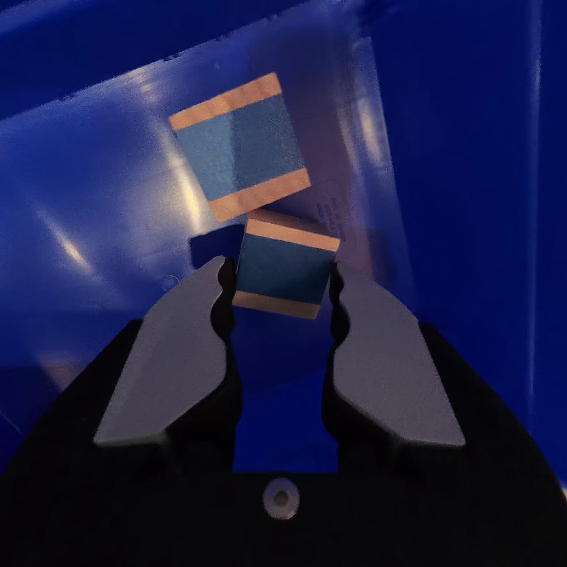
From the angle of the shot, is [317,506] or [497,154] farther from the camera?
[497,154]

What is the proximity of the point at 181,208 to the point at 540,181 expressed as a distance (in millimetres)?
139

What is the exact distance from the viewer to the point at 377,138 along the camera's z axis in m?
0.149

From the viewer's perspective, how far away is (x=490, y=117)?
3.71 inches

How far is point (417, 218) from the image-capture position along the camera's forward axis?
0.502ft

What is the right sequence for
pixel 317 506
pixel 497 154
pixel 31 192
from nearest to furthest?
pixel 317 506
pixel 497 154
pixel 31 192

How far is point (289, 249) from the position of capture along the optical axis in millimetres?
124

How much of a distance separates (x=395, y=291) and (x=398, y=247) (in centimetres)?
2.8

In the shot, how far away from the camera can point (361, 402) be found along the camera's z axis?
68mm

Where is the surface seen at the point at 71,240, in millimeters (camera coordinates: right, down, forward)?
(-105, -21, 150)

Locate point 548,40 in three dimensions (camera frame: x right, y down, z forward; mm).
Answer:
(63, -57, 72)

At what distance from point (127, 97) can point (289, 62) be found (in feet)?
0.234

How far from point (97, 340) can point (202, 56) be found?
15.2 centimetres

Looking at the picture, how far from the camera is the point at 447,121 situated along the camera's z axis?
0.111m

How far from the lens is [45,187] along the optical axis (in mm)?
140

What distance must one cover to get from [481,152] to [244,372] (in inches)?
6.43

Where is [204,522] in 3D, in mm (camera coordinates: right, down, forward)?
(-12, 36, 45)

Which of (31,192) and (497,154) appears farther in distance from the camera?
(31,192)

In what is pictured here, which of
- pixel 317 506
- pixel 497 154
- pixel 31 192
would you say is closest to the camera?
pixel 317 506

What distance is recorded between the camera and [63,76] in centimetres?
11.4

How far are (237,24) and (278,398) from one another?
190mm

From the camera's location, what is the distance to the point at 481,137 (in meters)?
0.100
